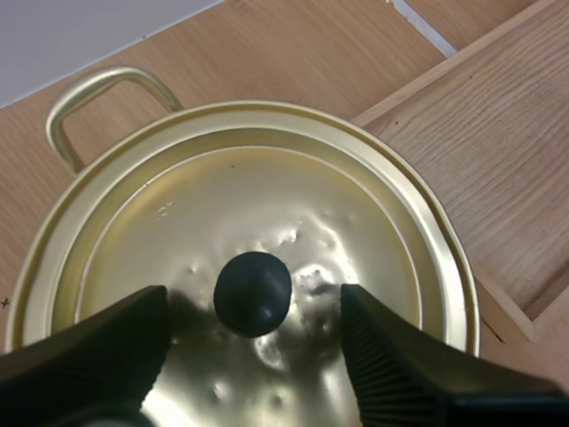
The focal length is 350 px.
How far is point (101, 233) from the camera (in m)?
0.14
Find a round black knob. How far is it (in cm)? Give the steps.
Location: (253, 288)
Edges: (242, 335), (263, 253)
Size in the image = sqrt((263 - 242)^2 + (335 - 253)^2) = 85 px
Actual size ≈ 2.5 cm
Depth = focal length * actual size / size in the image = 350 * 2.5 / 85 = 10.3 cm
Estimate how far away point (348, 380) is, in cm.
12.4
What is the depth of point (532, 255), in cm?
21.4
